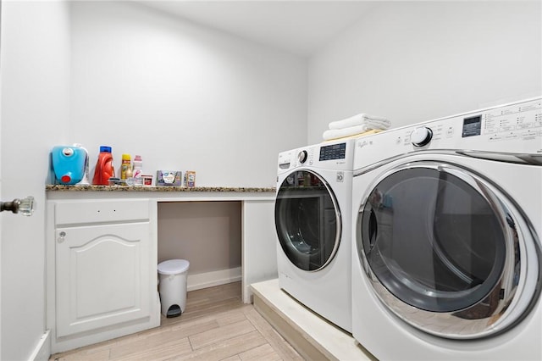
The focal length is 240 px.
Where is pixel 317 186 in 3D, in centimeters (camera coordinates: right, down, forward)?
(25, 3, 130)

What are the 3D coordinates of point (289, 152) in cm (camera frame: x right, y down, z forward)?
(12, -18, 153)

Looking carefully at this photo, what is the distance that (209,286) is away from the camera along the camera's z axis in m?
2.10

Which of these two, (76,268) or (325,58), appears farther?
(325,58)

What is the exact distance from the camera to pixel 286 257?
1507 millimetres

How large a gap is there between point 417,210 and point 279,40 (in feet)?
7.13

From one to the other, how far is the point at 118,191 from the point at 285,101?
5.97 feet

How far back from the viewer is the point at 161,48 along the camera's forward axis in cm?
194

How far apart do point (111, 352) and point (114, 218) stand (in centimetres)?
70

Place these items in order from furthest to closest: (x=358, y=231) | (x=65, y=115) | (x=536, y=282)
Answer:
(x=65, y=115) > (x=358, y=231) > (x=536, y=282)

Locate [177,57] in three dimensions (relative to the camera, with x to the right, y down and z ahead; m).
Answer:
(-0.79, -1.04, 2.00)

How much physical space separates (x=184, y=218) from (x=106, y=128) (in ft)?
2.93

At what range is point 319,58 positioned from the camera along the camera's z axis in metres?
2.53

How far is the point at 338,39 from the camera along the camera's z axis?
7.44 ft

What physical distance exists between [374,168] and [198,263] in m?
1.72

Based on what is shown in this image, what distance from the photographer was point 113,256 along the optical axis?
4.42ft

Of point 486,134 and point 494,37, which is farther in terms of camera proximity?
point 494,37

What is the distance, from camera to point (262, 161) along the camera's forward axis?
239cm

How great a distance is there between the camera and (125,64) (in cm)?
181

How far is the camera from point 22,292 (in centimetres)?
94

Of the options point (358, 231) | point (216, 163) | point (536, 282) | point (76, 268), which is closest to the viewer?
point (536, 282)

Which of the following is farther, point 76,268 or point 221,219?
point 221,219

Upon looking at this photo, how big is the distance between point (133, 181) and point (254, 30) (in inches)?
67.6
